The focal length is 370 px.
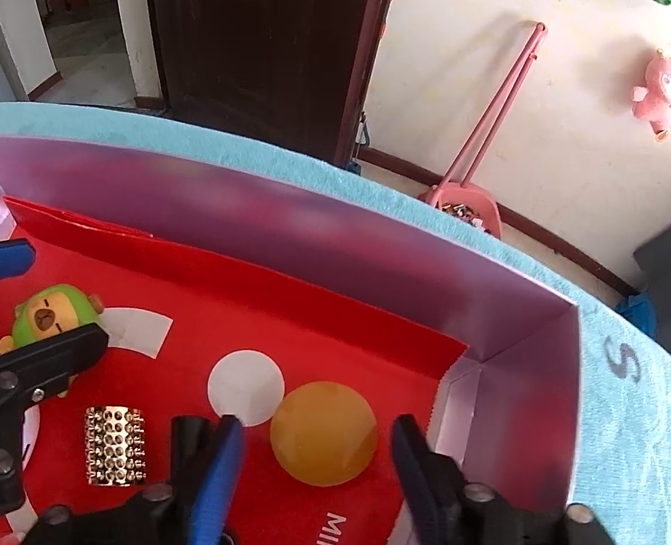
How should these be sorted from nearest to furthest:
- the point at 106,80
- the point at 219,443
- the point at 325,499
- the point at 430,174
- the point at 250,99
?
the point at 219,443 < the point at 325,499 < the point at 250,99 < the point at 430,174 < the point at 106,80

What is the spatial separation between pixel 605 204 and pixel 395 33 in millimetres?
828

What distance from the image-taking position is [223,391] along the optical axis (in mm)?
133

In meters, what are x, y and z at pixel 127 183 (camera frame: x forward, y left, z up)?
(0.120, 0.078, 0.037)

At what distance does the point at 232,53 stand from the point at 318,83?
0.948ft

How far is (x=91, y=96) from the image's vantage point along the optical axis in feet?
4.640

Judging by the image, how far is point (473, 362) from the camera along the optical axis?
0.499ft

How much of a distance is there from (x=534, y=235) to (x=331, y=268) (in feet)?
4.290

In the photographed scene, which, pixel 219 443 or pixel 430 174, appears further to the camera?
pixel 430 174

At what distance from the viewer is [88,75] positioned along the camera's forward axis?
1.552 m

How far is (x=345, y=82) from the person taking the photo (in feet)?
2.328

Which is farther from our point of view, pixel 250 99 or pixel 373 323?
pixel 250 99

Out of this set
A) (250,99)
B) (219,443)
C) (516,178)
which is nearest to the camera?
(219,443)

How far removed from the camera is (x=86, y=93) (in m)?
1.435

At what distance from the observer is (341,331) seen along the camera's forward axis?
0.140 metres

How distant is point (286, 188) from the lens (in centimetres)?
10.7

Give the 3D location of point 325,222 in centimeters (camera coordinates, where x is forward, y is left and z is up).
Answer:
(11.3, 0.3, 1.6)

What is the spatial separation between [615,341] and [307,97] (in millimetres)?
815

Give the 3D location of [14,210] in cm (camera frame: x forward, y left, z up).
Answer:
(14.2, 17.7, 4.5)

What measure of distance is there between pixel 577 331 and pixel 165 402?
0.153m

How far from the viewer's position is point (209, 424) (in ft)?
0.384

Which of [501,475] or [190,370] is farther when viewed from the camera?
[190,370]

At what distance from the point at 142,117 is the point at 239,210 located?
17.5 centimetres
